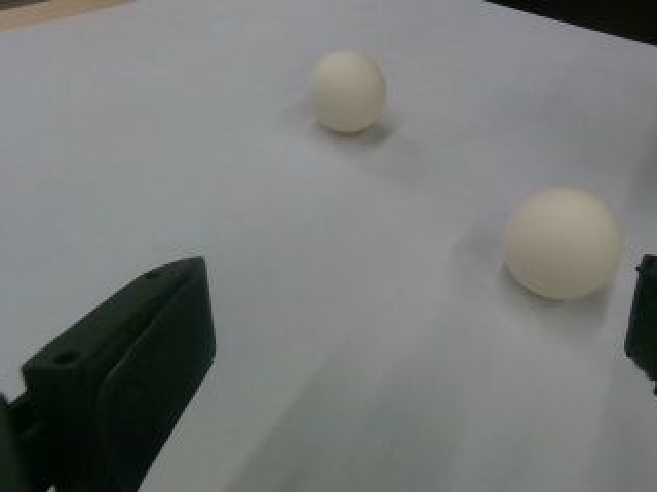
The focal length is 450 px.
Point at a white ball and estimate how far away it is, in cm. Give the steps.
Pixel: (563, 234)
Opposite edges: (562, 189), (562, 298)
Size in the image = 298 − 189 = 109 px
Real size ≈ 3.7 cm
Depth = focal length × real size / size in the image = 450 × 3.7 / 109 = 15.3 cm
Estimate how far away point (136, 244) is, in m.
0.173
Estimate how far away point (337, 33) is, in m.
0.330
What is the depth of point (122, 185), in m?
0.196
